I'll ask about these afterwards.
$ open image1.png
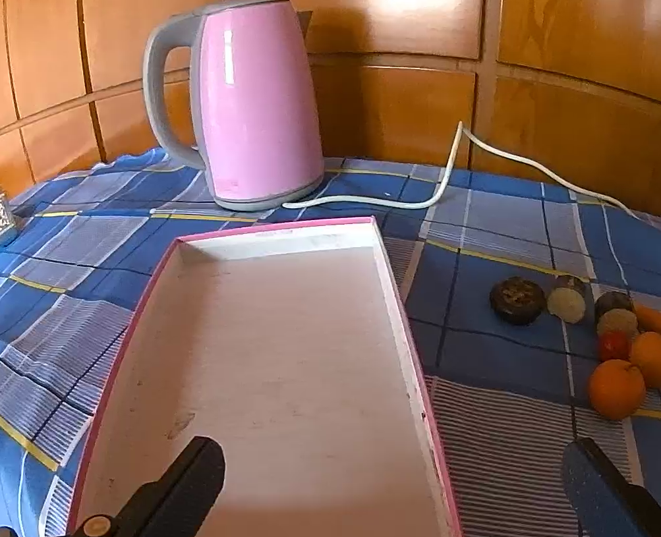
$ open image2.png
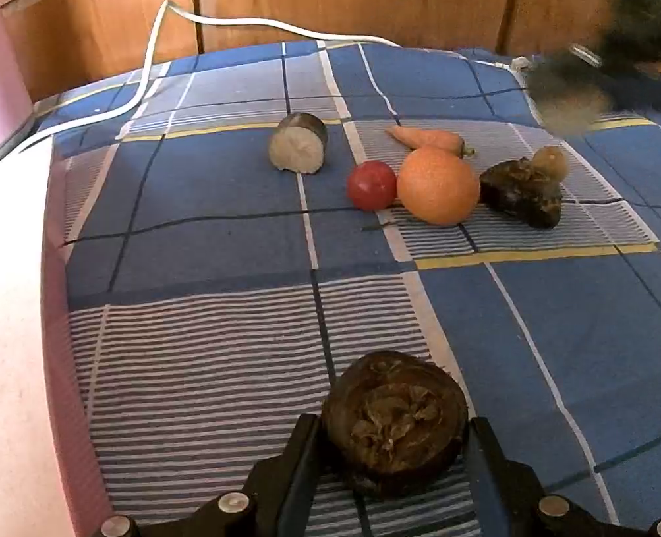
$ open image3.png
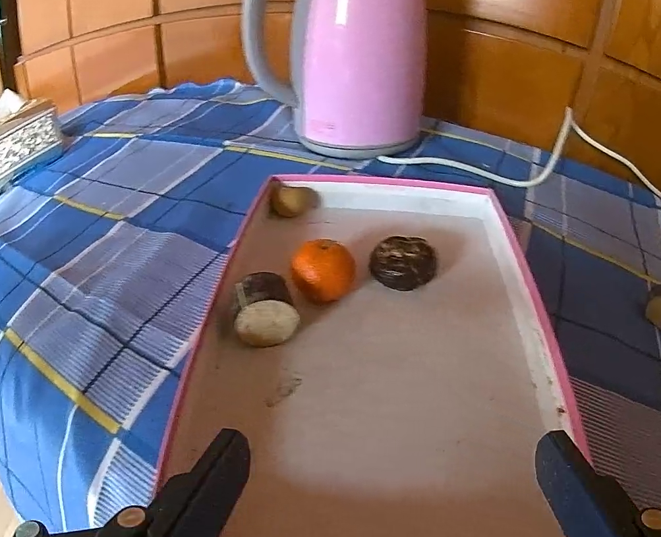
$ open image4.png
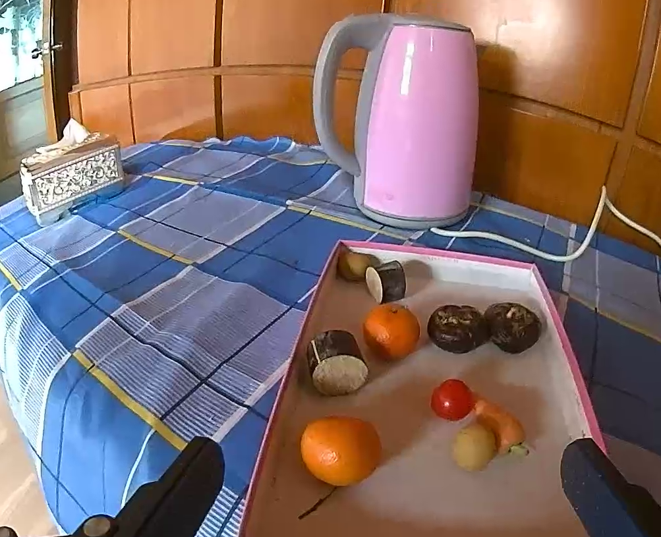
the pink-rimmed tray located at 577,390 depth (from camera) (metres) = 0.21
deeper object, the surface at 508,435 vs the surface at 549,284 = surface at 549,284
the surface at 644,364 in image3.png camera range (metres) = 0.22
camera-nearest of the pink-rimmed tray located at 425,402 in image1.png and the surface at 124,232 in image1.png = pink-rimmed tray located at 425,402 in image1.png
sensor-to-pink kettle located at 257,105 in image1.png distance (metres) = 0.40
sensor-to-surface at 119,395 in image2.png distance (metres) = 0.13
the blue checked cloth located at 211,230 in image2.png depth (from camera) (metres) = 0.19
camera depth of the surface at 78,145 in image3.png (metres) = 0.54
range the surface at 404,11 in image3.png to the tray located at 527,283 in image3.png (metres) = 0.29
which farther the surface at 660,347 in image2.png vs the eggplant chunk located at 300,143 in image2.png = eggplant chunk located at 300,143 in image2.png
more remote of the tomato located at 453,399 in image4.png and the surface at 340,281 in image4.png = surface at 340,281 in image4.png
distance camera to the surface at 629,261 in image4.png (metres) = 0.42
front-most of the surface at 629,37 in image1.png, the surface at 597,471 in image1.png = surface at 597,471 in image1.png
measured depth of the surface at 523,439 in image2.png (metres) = 0.11
